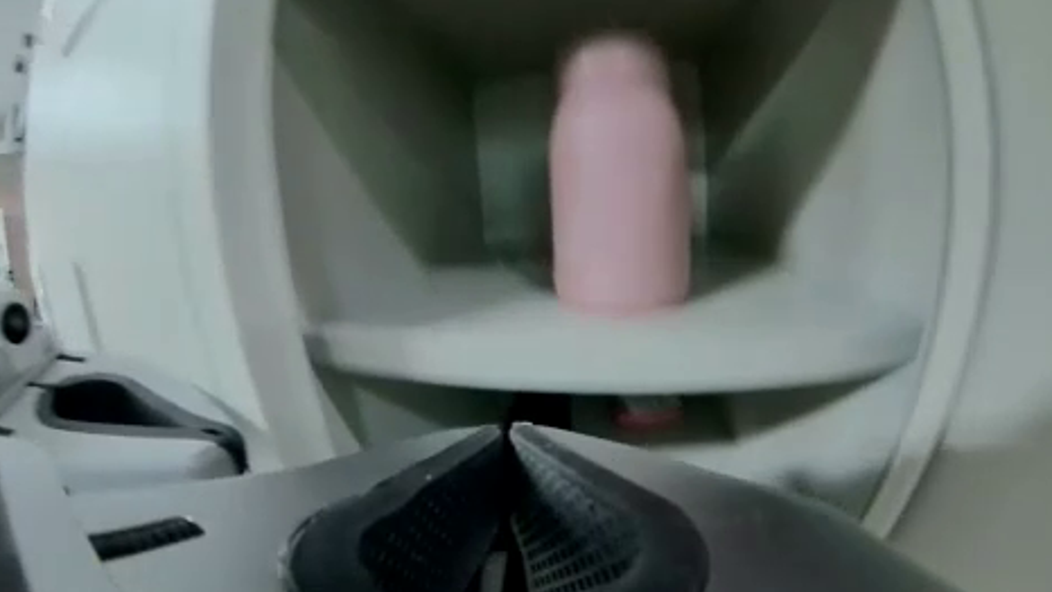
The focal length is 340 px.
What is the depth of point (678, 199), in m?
0.156
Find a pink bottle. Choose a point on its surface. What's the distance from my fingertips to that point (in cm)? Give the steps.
Where the fingertips would meet: at (486, 417), depth ~ 10.7 cm
Pink bottle: at (617, 143), depth ~ 15.5 cm
Ahead = object depth - fingertip depth = 15.5 - 10.7 = 4.8 cm
Right of the fingertips ~ 6.0 cm
Down from the fingertips ~ -10.8 cm
Total distance = sqrt(ahead**2 + right**2 + down**2) = sqrt(4.8**2 + 6.0**2 + (-10.8)**2) = 13.3 cm
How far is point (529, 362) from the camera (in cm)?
14.8
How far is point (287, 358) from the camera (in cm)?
12.7
